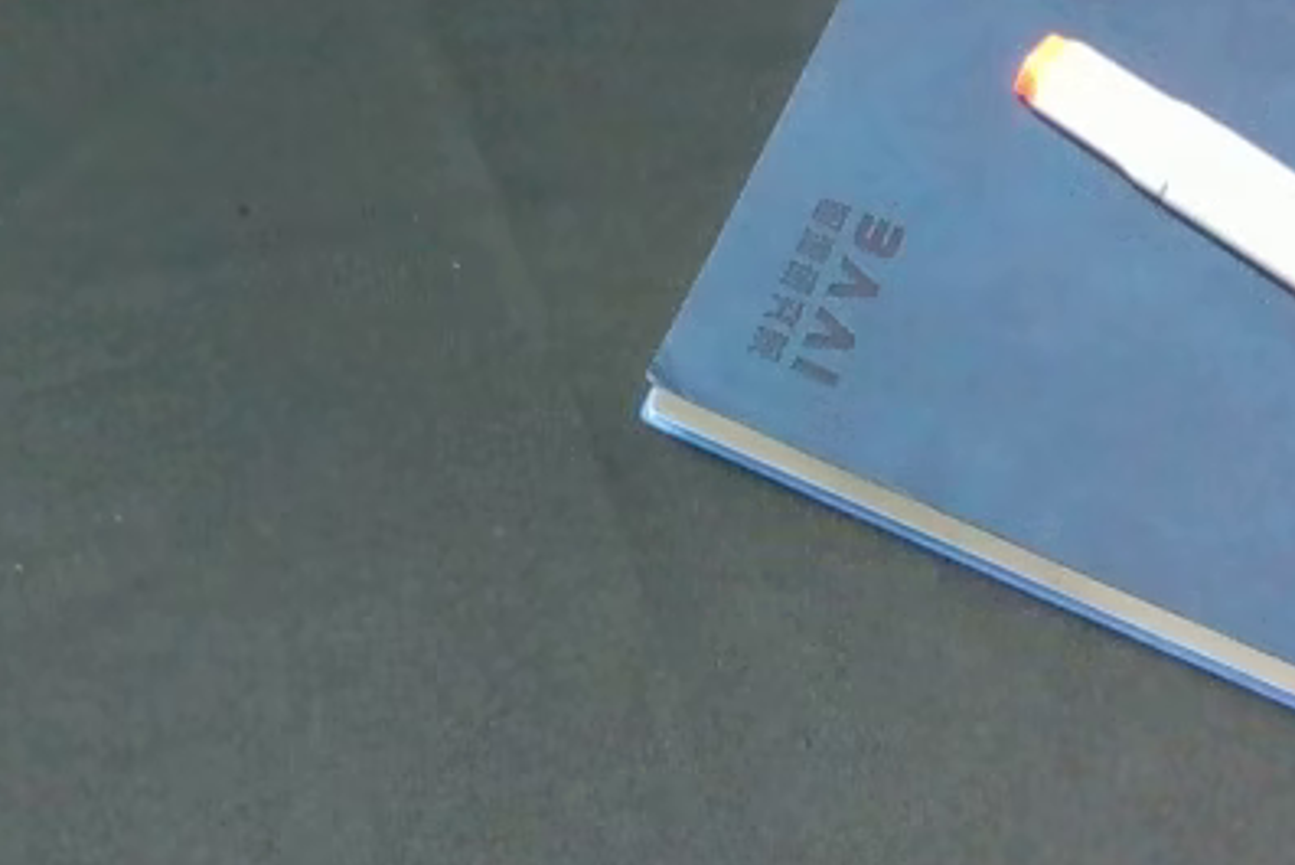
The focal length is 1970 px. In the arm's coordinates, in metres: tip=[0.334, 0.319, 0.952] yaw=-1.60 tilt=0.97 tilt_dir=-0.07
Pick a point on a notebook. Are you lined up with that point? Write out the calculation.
Notebook: pixel (1025, 386)
Spot straight below the gripper: below the image
Offset right in the image: about 0.117 m
Offset up in the image: about 0.138 m
Image right, in the arm's axes = (cos(yaw), sin(yaw)) = (cos(-1.60), sin(-1.60)) = (-0.029, -1.000)
Image up, in the arm's axes = (-sin(yaw), cos(yaw)) = (1.000, -0.029)
Move = offset right * image right + offset up * image up = 0.117 * (-0.029, -1.000) + 0.138 * (1.000, -0.029) = (0.135, -0.121) m
New position = tip + move = (0.334, 0.319) + (0.135, -0.121) = (0.469, 0.198) m
Length of the move = sqrt(0.135^2 + (-0.121)^2) = 0.181 m
Lined up (within 0.02 m)? 0.181 >= 0.02, so no
